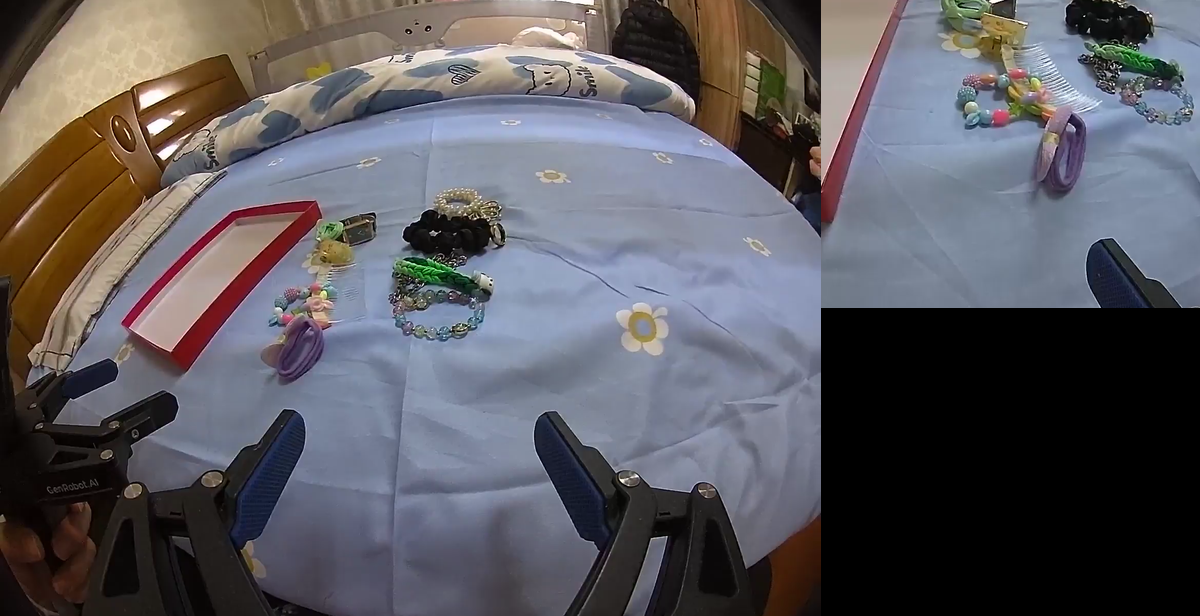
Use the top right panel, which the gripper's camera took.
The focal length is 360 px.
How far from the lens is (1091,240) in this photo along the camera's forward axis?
19.4cm

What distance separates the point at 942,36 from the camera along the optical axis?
0.967 ft

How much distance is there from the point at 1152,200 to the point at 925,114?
0.522ft

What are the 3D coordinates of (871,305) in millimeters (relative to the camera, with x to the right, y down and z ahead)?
(-65, 75, 155)

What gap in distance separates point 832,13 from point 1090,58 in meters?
0.251

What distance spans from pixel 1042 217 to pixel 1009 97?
0.097 meters

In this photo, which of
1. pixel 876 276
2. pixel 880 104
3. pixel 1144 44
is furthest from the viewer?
pixel 1144 44

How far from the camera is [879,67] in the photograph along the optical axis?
0.254 meters

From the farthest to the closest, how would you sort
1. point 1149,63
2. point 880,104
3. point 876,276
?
point 1149,63 > point 880,104 > point 876,276

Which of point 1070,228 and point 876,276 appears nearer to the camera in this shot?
point 876,276

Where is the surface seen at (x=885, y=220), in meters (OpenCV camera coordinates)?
(-0.066, 0.037, 0.185)

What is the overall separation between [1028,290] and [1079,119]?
0.112 m

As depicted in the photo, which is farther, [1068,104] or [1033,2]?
[1033,2]

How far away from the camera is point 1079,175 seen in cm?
22.0

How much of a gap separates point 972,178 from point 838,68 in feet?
0.494

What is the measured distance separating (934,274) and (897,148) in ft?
0.281

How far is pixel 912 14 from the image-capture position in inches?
12.38

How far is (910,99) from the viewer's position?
245 mm

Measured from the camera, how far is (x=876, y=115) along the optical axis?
0.231 m

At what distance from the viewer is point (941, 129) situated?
23.1 cm

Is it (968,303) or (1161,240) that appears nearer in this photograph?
(968,303)

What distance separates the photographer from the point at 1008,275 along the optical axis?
0.579ft

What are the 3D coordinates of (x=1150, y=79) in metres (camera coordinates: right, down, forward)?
(0.123, -0.062, 0.290)
